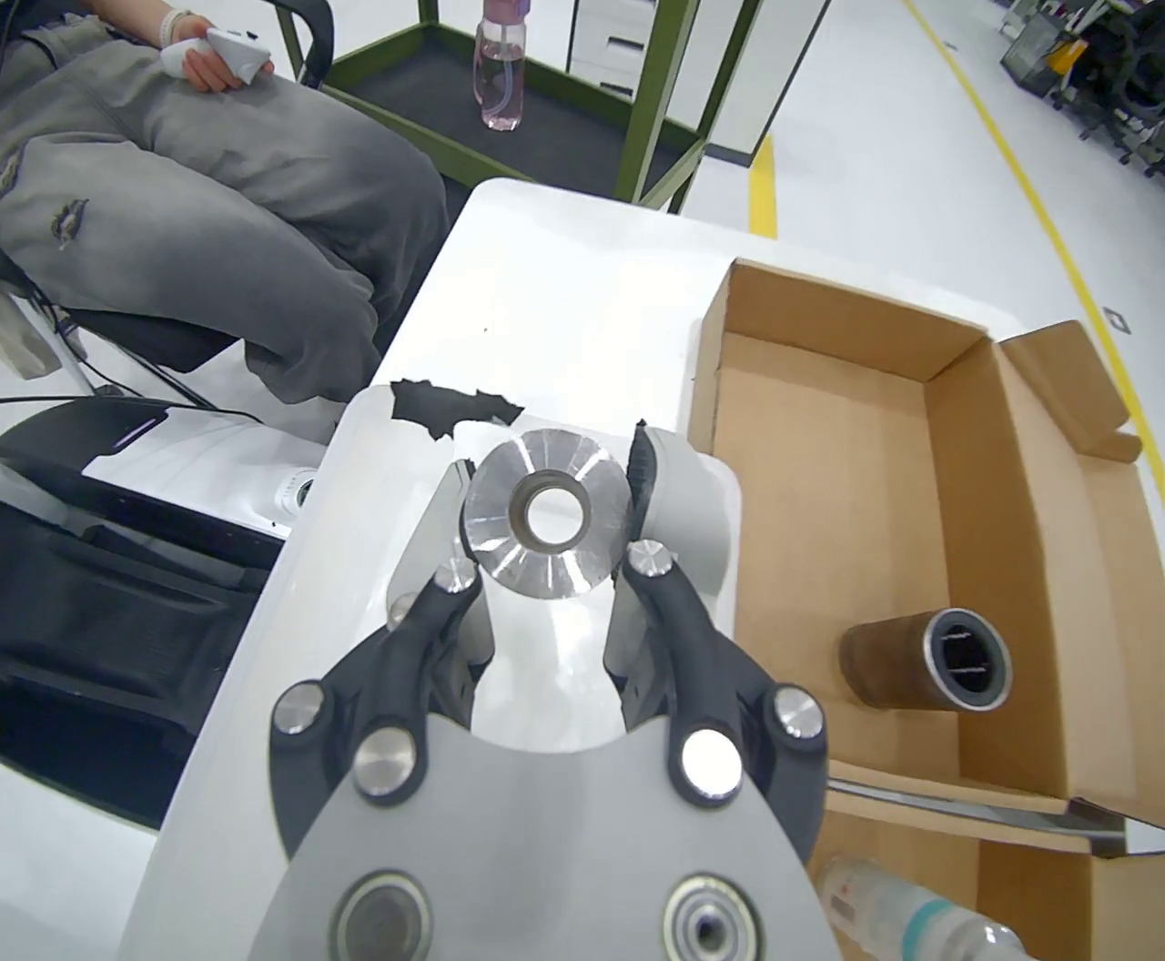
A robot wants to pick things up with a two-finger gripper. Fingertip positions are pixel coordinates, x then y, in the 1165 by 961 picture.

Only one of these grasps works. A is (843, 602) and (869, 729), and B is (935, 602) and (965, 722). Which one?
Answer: B

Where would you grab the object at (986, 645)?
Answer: [[908, 597], [941, 730]]

